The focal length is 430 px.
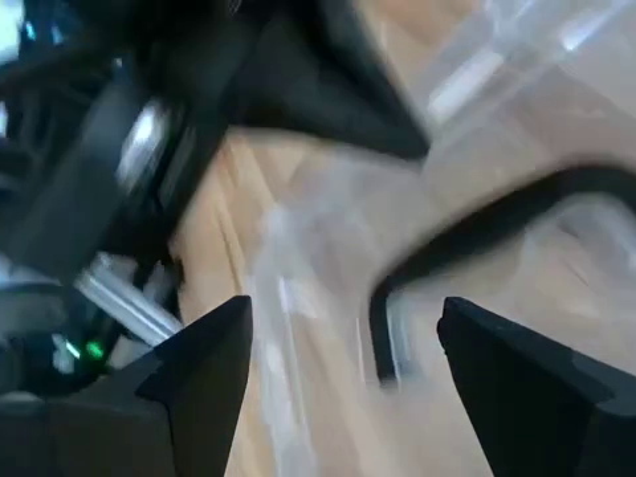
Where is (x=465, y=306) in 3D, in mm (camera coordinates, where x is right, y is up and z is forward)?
(34, -16, 99)

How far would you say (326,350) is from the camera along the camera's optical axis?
0.195 m

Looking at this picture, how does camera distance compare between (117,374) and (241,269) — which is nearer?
(117,374)

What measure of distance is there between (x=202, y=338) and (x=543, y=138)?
0.116 m

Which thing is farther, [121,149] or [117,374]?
[121,149]

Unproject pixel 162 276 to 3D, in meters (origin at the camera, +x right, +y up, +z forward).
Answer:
(-0.131, -0.032, 0.356)

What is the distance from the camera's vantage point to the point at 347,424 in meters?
0.178

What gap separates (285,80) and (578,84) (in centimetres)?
8.6

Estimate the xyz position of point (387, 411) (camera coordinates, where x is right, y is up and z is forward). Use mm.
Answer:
(26, -66, 163)

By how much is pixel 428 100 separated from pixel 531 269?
0.258ft

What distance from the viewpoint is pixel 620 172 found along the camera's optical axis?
0.114 m

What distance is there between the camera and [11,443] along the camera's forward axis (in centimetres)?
3.5

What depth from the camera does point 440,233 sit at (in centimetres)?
15.6

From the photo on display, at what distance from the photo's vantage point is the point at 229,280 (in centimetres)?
27.8

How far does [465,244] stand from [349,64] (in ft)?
0.233

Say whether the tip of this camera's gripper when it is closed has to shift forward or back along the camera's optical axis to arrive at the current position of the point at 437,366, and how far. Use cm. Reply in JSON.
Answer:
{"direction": "forward", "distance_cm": 4.0}

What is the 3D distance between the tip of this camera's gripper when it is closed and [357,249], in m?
0.082

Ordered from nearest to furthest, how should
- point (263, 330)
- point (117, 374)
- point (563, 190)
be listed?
point (117, 374) < point (563, 190) < point (263, 330)

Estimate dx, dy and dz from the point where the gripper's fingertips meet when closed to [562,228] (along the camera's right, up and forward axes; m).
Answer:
(0.062, 0.022, 0.014)

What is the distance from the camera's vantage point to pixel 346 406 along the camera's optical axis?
0.180 m

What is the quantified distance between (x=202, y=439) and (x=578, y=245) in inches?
4.28

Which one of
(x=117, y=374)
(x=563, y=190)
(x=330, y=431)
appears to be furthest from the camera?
(x=330, y=431)

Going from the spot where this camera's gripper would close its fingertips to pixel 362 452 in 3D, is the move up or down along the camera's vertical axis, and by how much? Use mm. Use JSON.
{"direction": "down", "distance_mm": 66}

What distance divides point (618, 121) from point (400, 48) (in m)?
0.097

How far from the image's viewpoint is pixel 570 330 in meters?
0.118

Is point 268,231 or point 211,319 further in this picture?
point 268,231

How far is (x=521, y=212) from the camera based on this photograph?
0.134m
